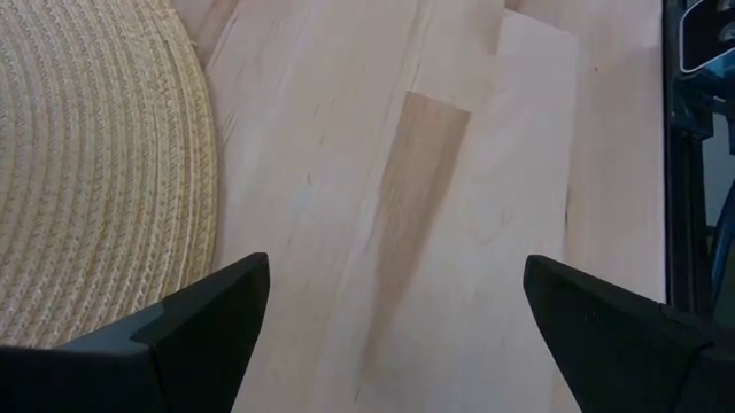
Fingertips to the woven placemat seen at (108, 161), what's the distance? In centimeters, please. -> 11.7
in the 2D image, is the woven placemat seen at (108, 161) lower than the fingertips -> no
